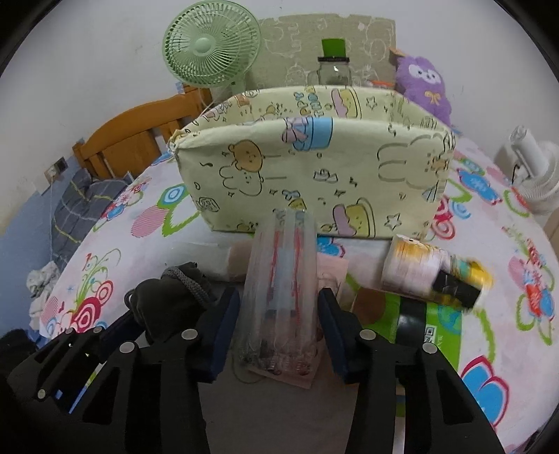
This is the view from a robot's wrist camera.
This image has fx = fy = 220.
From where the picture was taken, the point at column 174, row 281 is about 11.8 centimeters away.
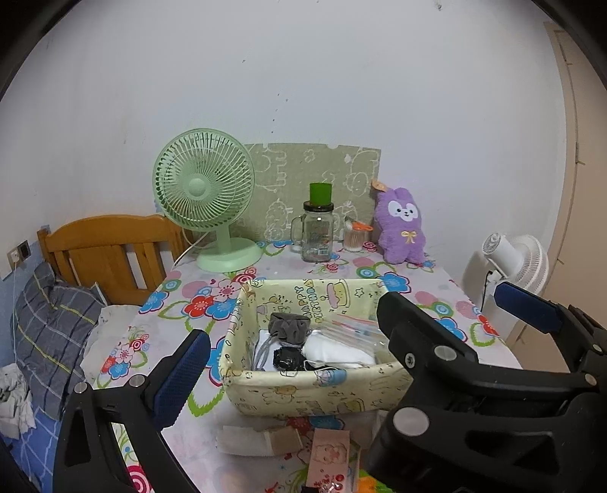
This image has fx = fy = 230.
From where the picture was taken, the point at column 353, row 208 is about 66.2 centimeters away.
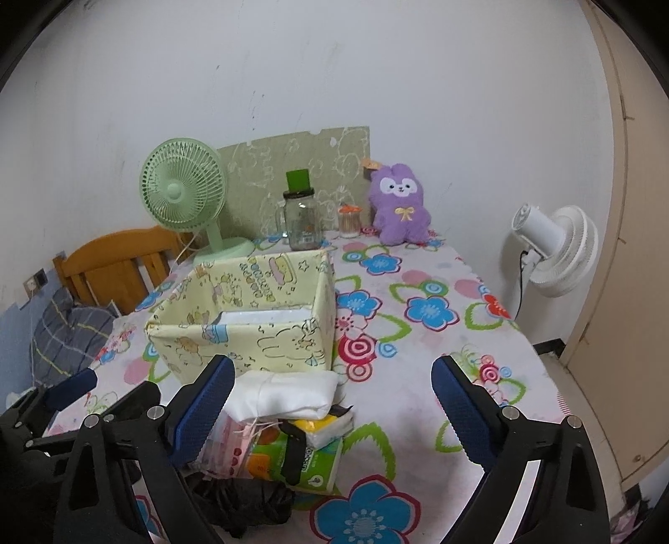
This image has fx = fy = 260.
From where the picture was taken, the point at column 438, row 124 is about 55.3 centimeters away.
